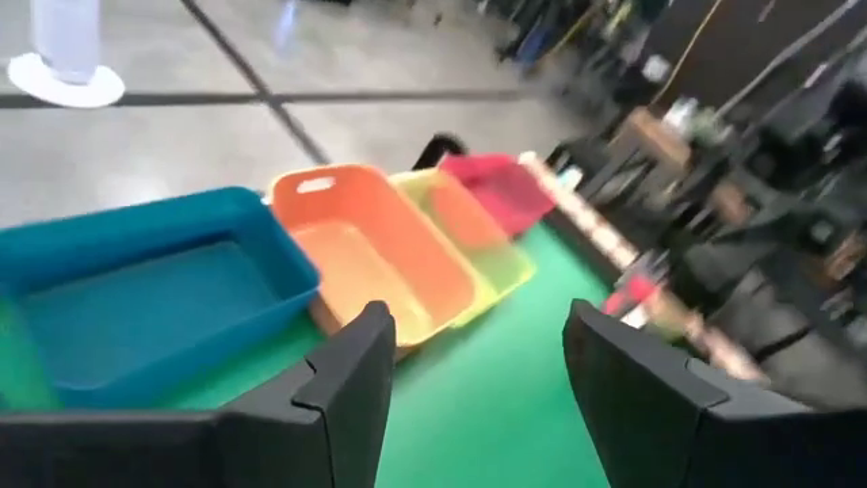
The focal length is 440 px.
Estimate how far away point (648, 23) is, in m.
3.634
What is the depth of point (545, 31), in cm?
432.6
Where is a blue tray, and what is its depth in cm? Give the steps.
Pixel: (149, 286)
Edges: (141, 205), (175, 385)
Size in pixels = √((175 − 141)² + (385 − 205)²) = 183 px
Physical size ≈ 14.0 cm
Distance from the camera = focal length × physical size ÷ size in pixels = 440 × 14.0 ÷ 183 = 33.7 cm
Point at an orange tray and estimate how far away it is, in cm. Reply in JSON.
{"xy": [384, 258], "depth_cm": 51.1}
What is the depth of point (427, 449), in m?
0.391
